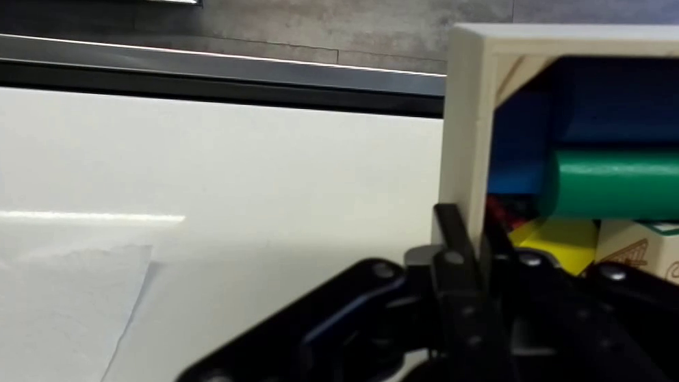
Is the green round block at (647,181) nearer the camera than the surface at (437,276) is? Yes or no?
no
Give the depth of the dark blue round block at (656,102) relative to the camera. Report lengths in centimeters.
~16.5 centimeters
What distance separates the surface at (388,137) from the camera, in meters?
~0.366 meters
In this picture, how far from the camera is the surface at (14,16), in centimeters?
~113.4 centimeters
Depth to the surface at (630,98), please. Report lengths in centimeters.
~16.5 centimeters
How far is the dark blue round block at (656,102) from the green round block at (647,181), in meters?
~0.029 meters
